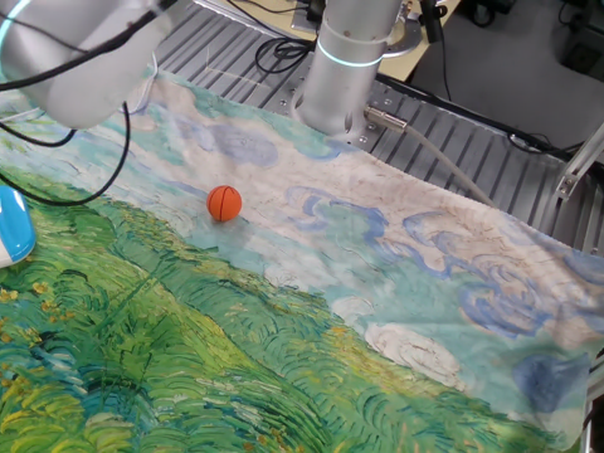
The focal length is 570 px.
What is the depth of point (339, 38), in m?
0.989
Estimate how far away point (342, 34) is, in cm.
97.9
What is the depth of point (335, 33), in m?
0.988
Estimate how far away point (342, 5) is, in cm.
95.0
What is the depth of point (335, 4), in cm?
96.5
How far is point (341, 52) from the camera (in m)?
1.004
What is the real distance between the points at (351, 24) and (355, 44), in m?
0.038
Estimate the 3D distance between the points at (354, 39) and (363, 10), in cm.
5.4
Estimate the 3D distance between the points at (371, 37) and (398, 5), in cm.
6.3
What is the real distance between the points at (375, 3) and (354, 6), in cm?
3.5
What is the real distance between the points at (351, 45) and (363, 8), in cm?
7.1
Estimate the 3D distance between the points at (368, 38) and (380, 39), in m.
0.027
